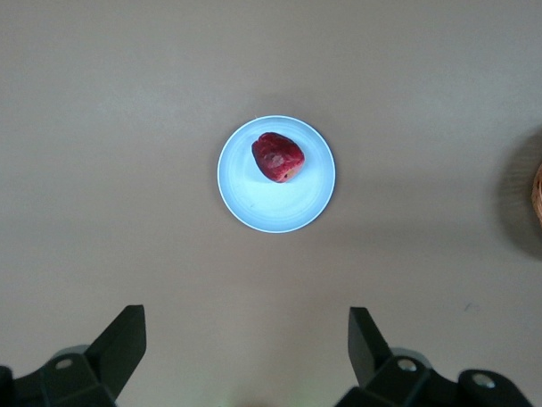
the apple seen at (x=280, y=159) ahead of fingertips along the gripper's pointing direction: 378 mm
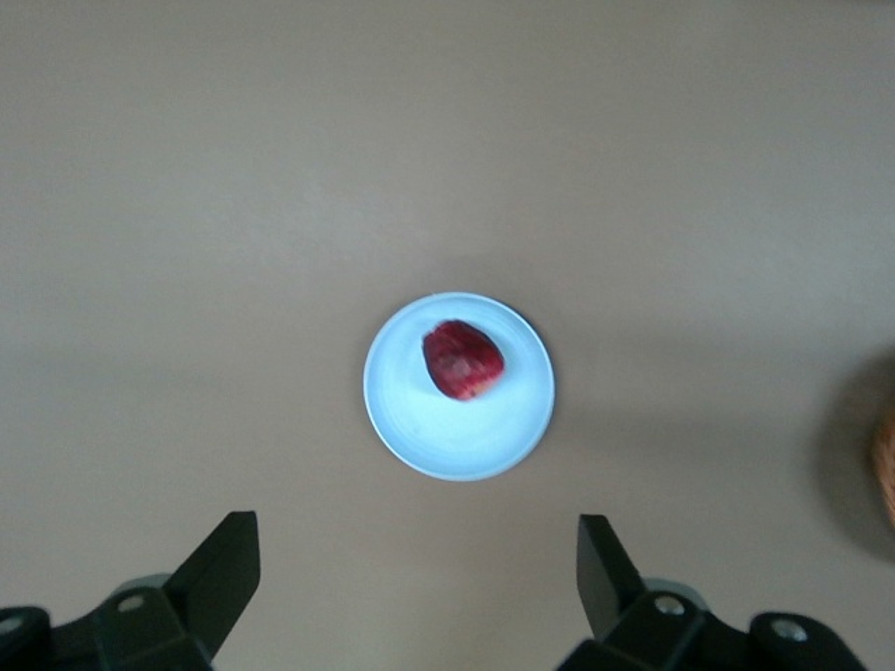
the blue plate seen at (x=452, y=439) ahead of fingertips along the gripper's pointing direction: 425 mm
